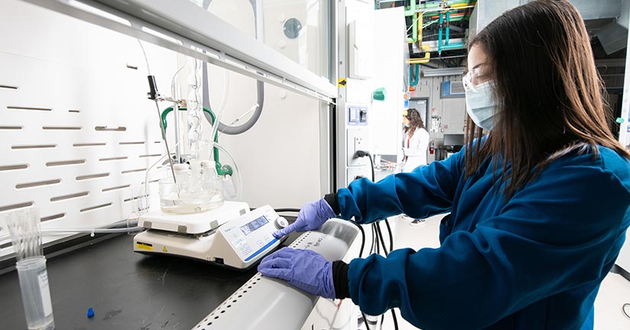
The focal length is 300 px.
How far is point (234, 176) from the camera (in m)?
1.265
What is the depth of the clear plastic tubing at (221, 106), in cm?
115.1
